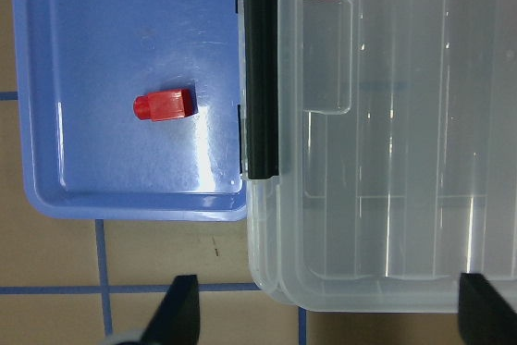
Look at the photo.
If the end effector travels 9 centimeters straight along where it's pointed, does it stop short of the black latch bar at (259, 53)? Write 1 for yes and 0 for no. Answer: 1
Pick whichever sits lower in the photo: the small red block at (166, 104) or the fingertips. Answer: The fingertips
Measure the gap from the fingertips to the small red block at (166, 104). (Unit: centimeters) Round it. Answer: 34 centimeters
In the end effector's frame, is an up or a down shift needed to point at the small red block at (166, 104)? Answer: Up
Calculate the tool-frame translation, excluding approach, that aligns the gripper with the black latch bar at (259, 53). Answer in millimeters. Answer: Left by 41 millimeters and up by 93 millimeters
